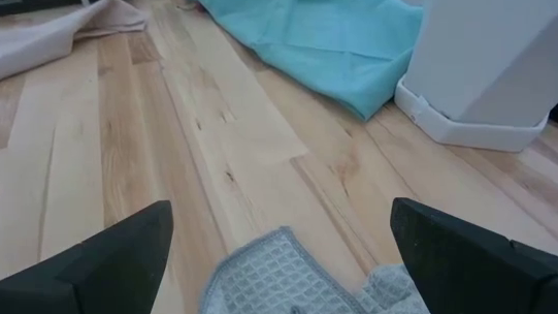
Input: Would moving the gripper 22 mm in its pointing direction leave it still before the grey cloth seen at (273, 295)?
Output: Yes
Input: In this camera frame, is the grey cloth seen at (273, 295) above or below where the gripper is pointing, i.e. should it move up or down? Tell me briefly.
Output: Down in the wrist-cam view.
